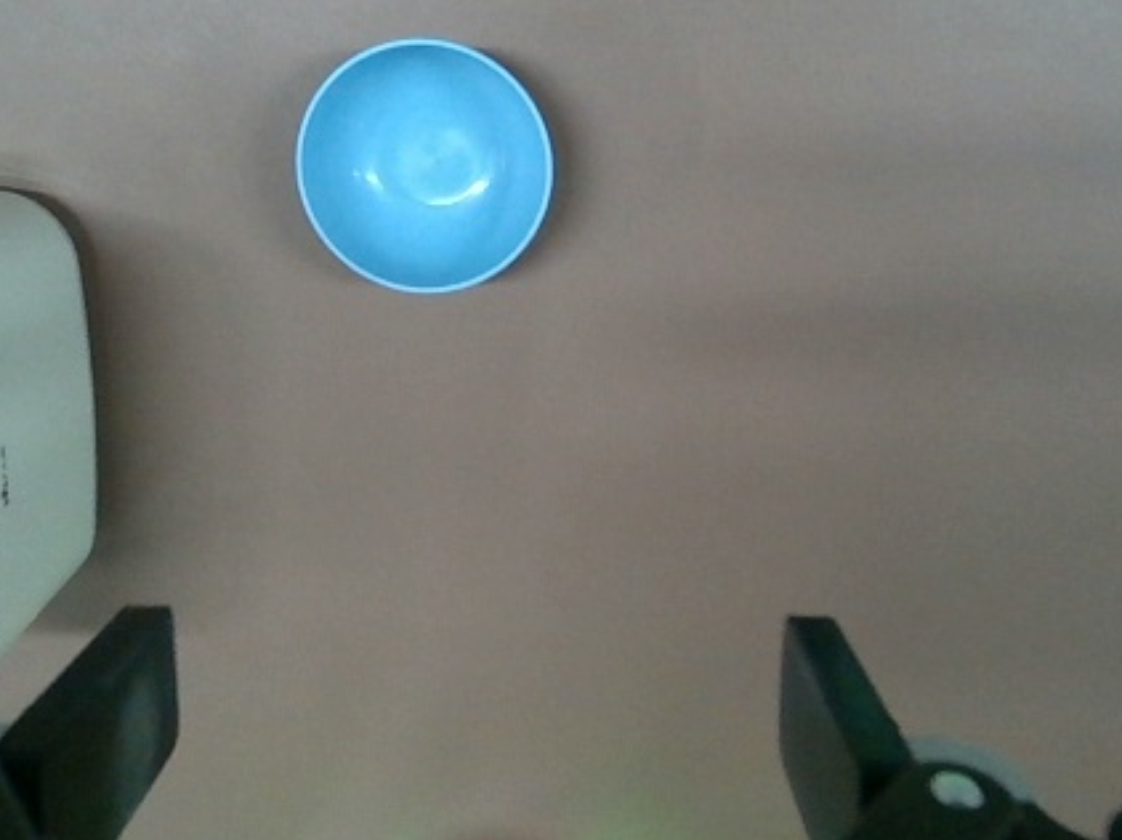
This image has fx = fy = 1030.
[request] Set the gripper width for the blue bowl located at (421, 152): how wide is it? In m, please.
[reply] Close to 0.135 metres.
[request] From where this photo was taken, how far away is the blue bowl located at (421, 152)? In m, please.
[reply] Close to 0.584 metres.
